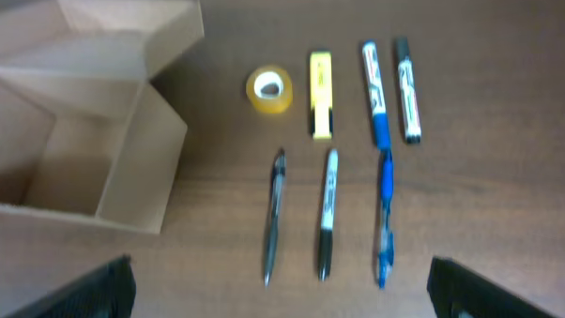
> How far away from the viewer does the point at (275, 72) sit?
roughly 14.6 inches
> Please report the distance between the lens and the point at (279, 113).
roughly 14.6 inches
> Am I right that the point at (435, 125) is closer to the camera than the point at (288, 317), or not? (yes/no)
no
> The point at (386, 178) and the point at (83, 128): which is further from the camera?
the point at (83, 128)
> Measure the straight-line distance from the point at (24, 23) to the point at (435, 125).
roughly 19.3 inches
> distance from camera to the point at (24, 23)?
roughly 14.0 inches
